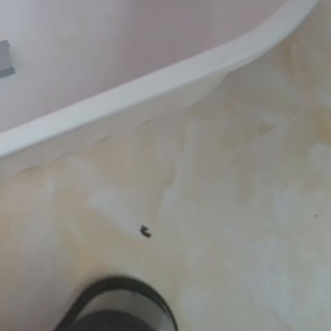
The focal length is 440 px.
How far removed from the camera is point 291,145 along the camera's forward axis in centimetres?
18.5

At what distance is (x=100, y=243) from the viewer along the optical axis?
6.59 inches

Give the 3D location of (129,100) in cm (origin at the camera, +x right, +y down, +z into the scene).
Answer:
(-0.9, -1.5, 11.0)

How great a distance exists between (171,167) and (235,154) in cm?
2.3

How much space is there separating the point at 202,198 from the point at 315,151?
0.137 feet

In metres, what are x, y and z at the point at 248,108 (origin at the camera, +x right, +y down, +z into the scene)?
(0.028, -0.021, 0.186)

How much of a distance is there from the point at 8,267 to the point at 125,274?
43 mm

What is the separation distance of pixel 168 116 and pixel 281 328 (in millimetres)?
76

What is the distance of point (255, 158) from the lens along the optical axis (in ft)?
0.597

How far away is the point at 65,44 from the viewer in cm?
18.0

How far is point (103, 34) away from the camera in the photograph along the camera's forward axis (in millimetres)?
183

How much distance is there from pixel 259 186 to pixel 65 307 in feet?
0.264

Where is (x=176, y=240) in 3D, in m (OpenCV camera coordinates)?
(0.002, 0.025, 0.171)

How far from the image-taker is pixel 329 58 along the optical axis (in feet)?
0.638

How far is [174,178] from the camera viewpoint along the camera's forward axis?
17.6 centimetres

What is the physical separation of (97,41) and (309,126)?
0.270ft

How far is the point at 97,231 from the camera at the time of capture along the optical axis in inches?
6.62

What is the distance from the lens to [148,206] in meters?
0.173
